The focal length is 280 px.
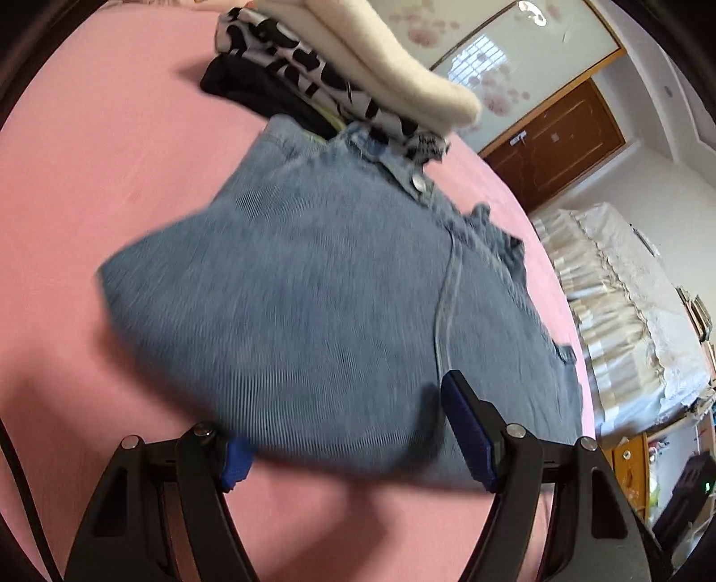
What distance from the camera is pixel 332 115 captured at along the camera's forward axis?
0.22 metres

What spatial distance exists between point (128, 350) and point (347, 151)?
0.21 metres

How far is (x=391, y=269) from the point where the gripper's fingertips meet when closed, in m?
0.07

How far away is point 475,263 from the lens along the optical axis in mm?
243

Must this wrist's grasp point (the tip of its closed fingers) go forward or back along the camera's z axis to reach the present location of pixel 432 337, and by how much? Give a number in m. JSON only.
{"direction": "forward", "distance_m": 0.023}

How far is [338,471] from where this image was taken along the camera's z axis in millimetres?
97

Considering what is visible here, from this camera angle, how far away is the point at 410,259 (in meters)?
0.18

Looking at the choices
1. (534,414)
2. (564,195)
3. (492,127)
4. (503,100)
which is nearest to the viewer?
(534,414)

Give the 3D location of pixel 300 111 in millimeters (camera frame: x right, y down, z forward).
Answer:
(-53, -180, 206)

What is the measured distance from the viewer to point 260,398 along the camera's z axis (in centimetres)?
8.5

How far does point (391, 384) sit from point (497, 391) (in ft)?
0.36

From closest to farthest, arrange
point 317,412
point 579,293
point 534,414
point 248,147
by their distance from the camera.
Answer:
1. point 317,412
2. point 248,147
3. point 534,414
4. point 579,293

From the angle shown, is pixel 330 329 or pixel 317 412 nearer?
pixel 317 412

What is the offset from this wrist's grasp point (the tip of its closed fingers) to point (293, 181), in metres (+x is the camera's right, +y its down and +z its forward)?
(-0.038, -0.109, 0.021)

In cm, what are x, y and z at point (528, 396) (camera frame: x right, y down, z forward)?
(16.4, 8.8, 21.5)

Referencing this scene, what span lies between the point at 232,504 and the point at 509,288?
1.032 feet

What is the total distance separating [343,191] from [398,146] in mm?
125

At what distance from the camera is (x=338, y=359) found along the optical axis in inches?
4.39

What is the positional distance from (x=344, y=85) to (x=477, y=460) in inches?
11.15

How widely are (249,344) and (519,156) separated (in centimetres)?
300.5

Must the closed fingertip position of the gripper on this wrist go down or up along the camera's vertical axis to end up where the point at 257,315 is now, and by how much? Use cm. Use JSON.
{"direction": "up", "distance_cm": 3.0}

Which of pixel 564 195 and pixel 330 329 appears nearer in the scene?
pixel 330 329

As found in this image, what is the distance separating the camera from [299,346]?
4.09 inches

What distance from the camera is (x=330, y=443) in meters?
0.09

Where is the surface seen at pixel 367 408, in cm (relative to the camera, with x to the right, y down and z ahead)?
(0.4, 4.2, 10.6)

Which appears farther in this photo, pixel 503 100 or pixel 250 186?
pixel 503 100

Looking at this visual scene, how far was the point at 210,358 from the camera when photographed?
0.08 m
